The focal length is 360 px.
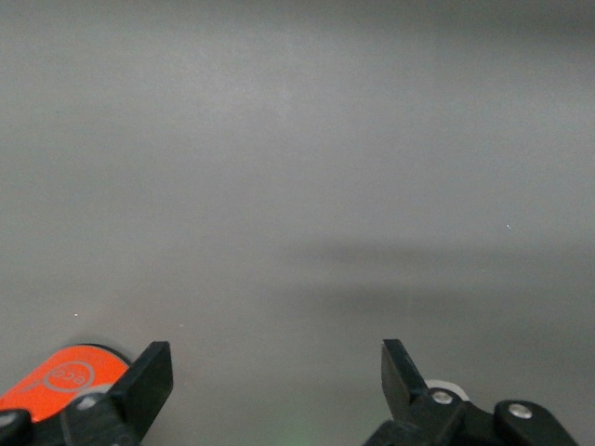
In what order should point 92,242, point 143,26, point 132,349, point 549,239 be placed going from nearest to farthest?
point 143,26 < point 549,239 < point 92,242 < point 132,349

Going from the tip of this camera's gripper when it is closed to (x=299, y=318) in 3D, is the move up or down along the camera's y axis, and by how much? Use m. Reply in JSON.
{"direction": "down", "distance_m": 0.089}

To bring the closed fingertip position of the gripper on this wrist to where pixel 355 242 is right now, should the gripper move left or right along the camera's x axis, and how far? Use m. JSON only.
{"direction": "right", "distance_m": 0.097}

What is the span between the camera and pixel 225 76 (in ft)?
1.72

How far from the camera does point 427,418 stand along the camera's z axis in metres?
0.10

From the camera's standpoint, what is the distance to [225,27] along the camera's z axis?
509 mm

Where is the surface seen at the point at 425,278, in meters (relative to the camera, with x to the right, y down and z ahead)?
(0.199, 0.082, 0.572)

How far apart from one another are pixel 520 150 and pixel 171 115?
1.703ft

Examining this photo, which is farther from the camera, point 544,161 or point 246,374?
point 246,374

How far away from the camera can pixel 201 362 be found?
2.041 feet

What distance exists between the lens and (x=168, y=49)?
51.9 centimetres

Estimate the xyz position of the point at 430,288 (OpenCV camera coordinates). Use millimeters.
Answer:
(209, 98, 575)

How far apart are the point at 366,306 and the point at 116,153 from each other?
1.514ft

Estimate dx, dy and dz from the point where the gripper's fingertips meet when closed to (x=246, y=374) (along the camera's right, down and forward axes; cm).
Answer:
(-8.3, 19.4, 45.8)

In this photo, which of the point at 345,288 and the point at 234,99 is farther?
the point at 345,288

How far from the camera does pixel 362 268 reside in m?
0.57

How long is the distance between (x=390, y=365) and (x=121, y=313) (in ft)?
1.93

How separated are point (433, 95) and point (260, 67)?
9.93 inches

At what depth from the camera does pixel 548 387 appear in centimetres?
60.0

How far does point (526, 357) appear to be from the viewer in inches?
23.25

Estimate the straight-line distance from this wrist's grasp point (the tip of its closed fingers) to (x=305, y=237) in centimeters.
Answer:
40.6

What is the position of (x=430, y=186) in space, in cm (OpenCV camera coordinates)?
(19.7, -6.1, 54.2)

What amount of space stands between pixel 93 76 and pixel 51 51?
6.8cm

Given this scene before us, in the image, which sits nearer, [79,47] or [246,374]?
[79,47]

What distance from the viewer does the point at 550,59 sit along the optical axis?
49.9cm

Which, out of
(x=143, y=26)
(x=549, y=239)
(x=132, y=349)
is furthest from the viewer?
(x=132, y=349)

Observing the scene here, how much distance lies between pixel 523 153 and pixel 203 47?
49.3cm
